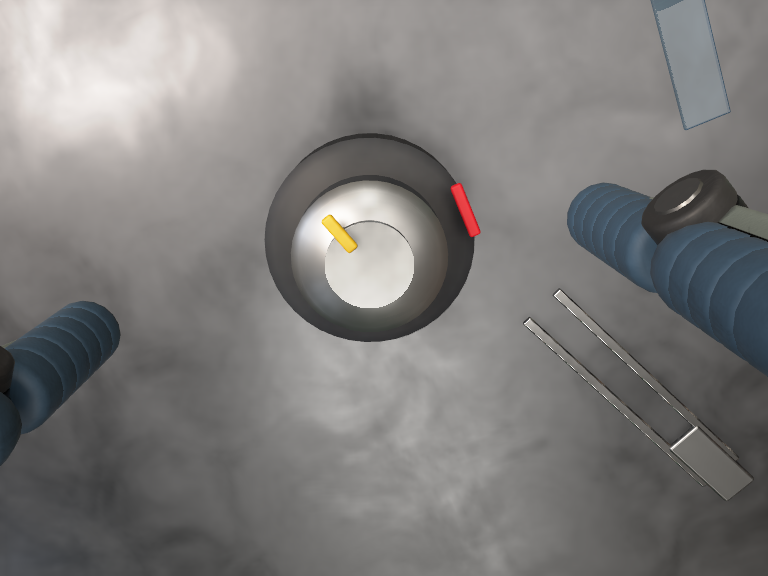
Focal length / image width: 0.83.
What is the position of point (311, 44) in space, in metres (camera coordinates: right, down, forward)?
(-0.037, -0.126, 0.330)

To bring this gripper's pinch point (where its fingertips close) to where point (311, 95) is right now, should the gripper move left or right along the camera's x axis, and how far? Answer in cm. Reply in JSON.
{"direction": "left", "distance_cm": 3.6}

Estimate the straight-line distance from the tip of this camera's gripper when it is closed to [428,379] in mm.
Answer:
230

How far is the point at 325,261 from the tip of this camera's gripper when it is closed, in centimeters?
14.1

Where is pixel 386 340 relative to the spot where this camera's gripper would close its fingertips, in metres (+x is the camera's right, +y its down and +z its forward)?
(0.004, -0.001, 0.188)

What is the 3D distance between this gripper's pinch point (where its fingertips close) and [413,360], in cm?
22.4

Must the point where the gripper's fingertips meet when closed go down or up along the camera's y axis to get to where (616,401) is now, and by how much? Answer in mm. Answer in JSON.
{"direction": "down", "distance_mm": 40}

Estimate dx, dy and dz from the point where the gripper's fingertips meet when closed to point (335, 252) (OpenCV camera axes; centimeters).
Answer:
(-2.0, -4.6, 13.1)

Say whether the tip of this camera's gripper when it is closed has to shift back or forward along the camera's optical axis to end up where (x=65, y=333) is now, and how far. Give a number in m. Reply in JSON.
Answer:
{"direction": "back", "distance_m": 0.029}

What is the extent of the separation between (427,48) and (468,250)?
10.7 cm

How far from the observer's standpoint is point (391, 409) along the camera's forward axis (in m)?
0.40

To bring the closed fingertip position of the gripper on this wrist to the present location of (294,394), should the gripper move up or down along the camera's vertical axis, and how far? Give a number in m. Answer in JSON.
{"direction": "down", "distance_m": 0.036}

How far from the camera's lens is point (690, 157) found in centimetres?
35.2

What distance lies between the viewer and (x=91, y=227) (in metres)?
0.36

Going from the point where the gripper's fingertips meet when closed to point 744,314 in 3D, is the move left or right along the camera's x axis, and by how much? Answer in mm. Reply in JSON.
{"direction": "right", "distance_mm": 48}

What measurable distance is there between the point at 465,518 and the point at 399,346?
13.2 centimetres

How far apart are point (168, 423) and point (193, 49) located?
8.69 inches

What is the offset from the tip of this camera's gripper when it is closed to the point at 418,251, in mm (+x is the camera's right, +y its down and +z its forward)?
(19, -47, 137)

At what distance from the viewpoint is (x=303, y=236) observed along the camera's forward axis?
301mm

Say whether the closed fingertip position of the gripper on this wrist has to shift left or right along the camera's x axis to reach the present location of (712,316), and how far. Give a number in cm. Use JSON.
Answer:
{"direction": "right", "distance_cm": 4.8}
